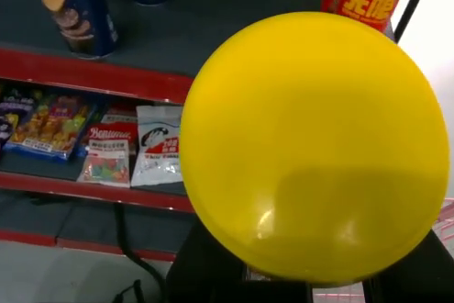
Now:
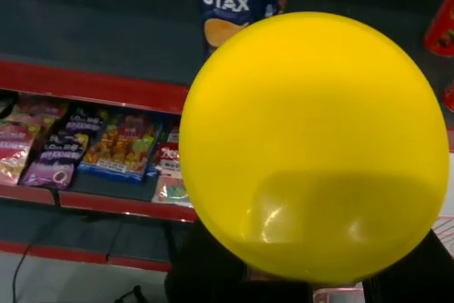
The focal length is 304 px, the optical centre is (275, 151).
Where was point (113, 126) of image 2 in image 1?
[44, 106]
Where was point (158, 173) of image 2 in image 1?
[86, 153]
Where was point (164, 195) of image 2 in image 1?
[89, 174]
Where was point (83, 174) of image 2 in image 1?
[10, 154]
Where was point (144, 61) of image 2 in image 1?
[7, 29]
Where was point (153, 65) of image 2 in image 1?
[15, 34]
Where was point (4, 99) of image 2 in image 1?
out of view
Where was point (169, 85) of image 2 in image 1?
[25, 53]
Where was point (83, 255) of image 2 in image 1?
[33, 237]
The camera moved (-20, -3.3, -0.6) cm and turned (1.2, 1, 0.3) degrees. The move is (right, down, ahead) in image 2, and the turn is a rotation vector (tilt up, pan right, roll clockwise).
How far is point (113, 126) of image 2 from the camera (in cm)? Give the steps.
Match in image 1: (44, 106)
Lens distortion: small
Corrected for the turn = (44, 106) rotated by (-1.2, -1, -0.3) degrees = (36, 113)
Disparity in x = 36 - 113 = -77 px
Pixels from centre = 36 - 275 = -239 px
Depth = (focal length * move right - pixels from centre * move ahead) / disparity = (304 * (-20) - (-239) * (-0.6)) / (-77) = (-6080 - 143.4) / (-77) = -6223.4 / (-77) = 80.8 cm
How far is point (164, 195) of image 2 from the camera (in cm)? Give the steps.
Match in image 1: (89, 174)
Lens distortion: small
Corrected for the turn = (89, 174) rotated by (-1.2, -1, -0.3) degrees = (81, 182)
Disparity in x = 81 - 164 = -83 px
Pixels from centre = 81 - 275 = -194 px
Depth = (focal length * move right - pixels from centre * move ahead) / disparity = (304 * (-20) - (-194) * (-0.6)) / (-83) = (-6080 - 116.4) / (-83) = -6196.4 / (-83) = 74.7 cm
